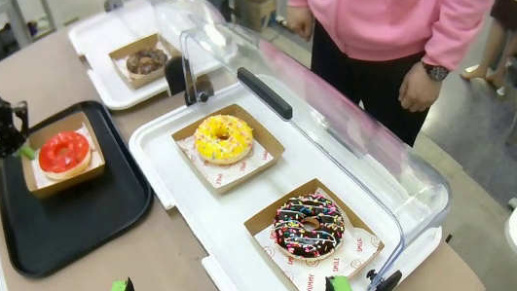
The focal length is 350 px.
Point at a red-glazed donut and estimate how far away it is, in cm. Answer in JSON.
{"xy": [64, 153], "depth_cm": 53.5}
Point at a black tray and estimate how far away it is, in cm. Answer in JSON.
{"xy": [54, 230], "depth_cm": 49.6}
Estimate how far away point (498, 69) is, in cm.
189.1
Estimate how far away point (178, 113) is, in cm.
59.9
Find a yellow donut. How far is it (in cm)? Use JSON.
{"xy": [223, 137], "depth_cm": 55.3}
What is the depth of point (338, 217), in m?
0.44
